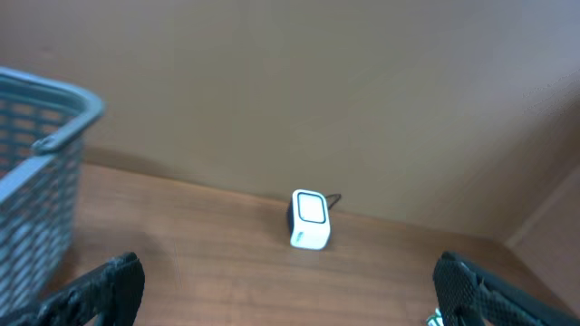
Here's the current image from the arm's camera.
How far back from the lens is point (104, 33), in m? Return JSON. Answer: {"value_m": 0.568}
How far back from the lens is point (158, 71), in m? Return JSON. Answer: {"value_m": 0.617}
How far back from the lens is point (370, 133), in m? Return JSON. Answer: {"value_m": 0.750}
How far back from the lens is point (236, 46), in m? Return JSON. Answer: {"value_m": 0.606}
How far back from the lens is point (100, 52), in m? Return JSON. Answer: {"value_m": 0.587}
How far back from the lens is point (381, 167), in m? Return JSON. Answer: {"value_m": 0.812}
